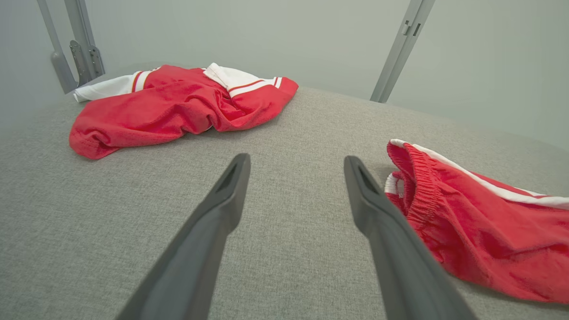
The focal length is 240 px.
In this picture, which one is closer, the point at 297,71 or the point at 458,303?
the point at 458,303

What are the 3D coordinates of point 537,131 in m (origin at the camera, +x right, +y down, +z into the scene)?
(0.915, -0.101, 0.791)

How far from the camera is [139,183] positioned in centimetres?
21.6

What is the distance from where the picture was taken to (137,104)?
0.847ft

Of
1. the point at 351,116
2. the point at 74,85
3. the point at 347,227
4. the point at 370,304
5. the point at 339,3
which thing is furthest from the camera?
the point at 74,85

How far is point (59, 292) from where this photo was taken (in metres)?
0.153

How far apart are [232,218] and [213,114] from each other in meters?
0.194

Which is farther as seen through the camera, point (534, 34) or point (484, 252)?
point (534, 34)

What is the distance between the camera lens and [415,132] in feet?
1.227

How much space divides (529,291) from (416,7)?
67.8 cm

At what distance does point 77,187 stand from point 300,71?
650 millimetres

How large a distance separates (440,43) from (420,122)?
411 millimetres

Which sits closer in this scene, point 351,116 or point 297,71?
point 351,116

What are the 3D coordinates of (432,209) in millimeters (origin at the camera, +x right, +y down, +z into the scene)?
(118, 40, 185)

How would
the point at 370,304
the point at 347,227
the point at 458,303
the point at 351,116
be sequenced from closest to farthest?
the point at 458,303
the point at 370,304
the point at 347,227
the point at 351,116

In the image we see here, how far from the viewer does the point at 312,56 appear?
0.695 m

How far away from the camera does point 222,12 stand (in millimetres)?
641

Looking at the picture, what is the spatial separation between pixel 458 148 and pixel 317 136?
0.234 m

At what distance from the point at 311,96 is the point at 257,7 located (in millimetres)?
395

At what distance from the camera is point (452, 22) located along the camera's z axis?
2.005 feet

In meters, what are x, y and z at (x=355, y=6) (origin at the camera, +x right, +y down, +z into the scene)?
(0.191, -0.414, 0.603)

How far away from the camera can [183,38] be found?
69.5 centimetres

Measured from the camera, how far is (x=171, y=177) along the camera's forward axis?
22.6 centimetres
